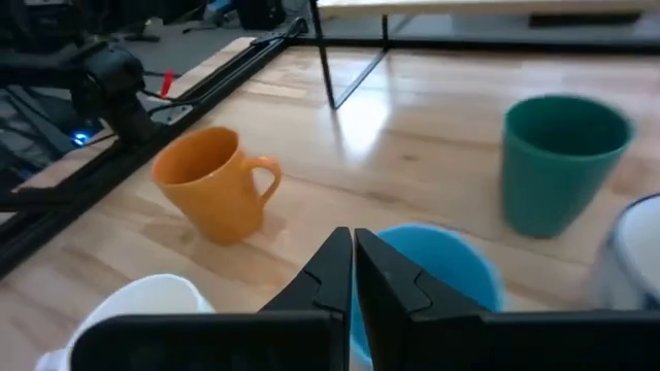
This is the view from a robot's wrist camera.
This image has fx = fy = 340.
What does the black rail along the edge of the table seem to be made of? Metal
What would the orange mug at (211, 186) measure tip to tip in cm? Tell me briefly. 11.8cm, roughly.
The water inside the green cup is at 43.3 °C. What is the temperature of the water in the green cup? The water in the green cup is at 43.3 °C.
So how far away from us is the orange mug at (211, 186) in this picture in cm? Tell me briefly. 29.0cm or so.
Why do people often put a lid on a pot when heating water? A lid traps heat and steam, so the water boils faster.
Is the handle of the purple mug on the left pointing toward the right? Yes, but that mug is orange, not purple.
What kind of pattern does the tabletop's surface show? It has a light wood-grain pattern with some darker patches.
